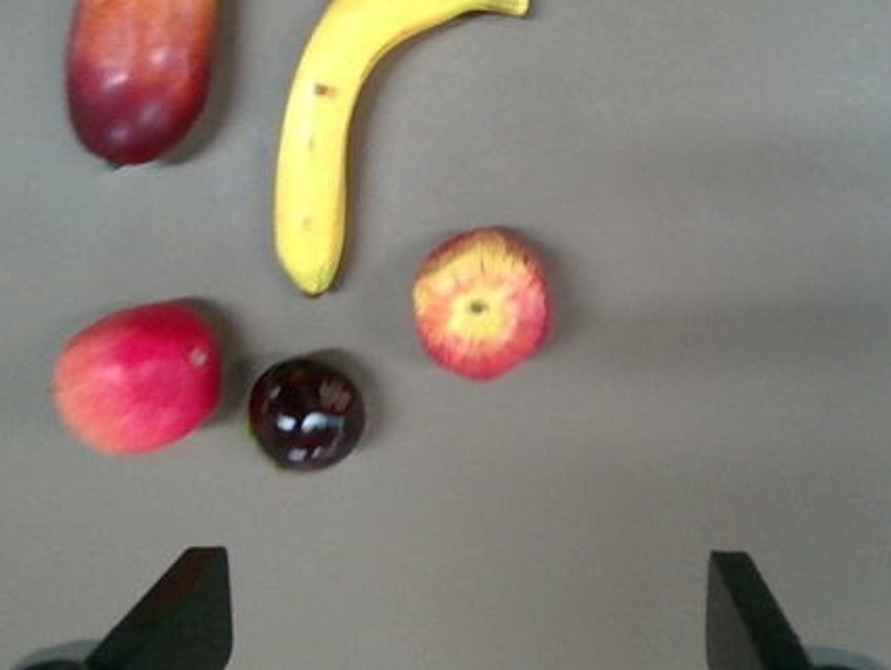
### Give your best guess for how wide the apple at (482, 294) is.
6.3 cm.

